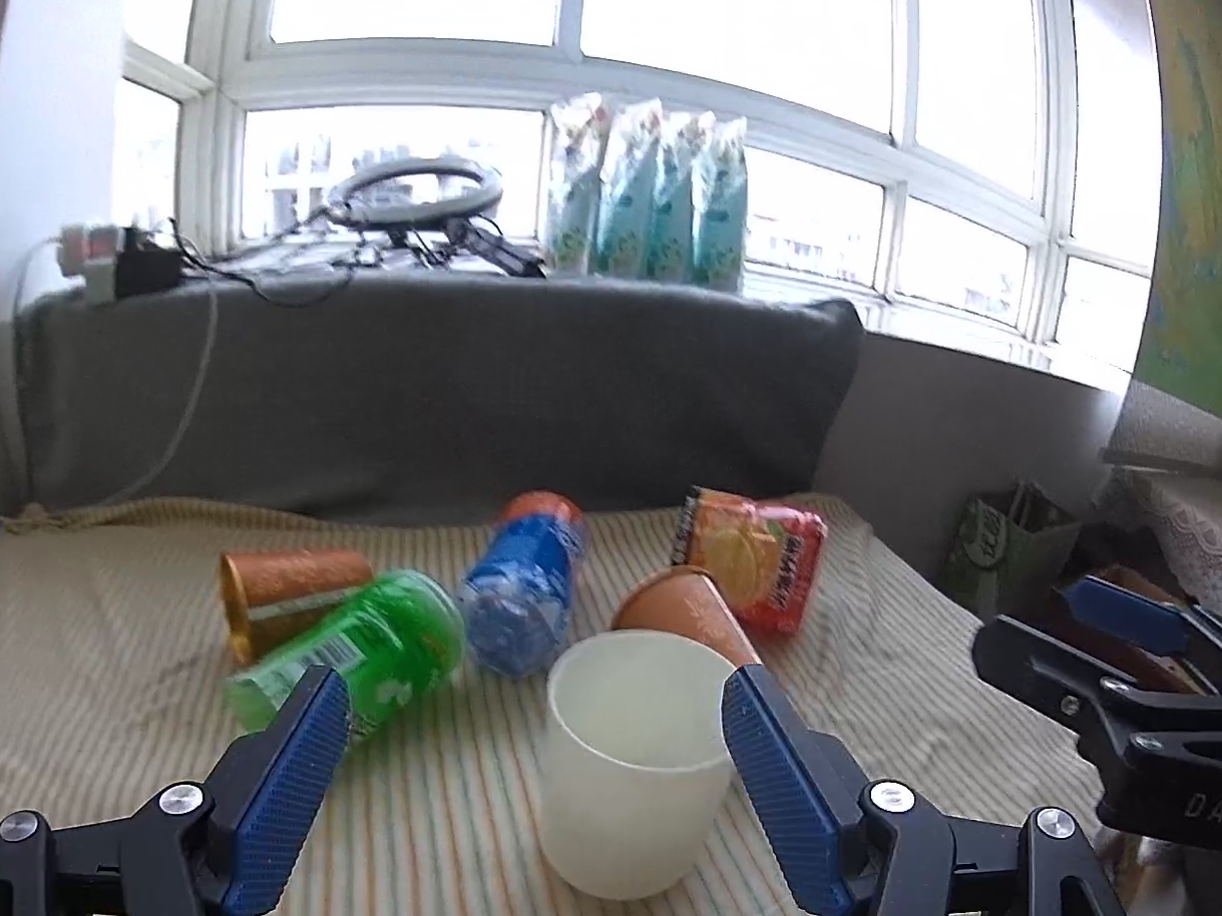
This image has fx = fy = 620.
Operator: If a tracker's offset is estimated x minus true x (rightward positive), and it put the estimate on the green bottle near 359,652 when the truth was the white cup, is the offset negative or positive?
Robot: negative
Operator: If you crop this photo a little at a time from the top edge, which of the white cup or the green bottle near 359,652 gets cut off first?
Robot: the green bottle
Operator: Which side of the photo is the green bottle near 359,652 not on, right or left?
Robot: right
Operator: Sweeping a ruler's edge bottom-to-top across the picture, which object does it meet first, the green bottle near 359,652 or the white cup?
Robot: the white cup
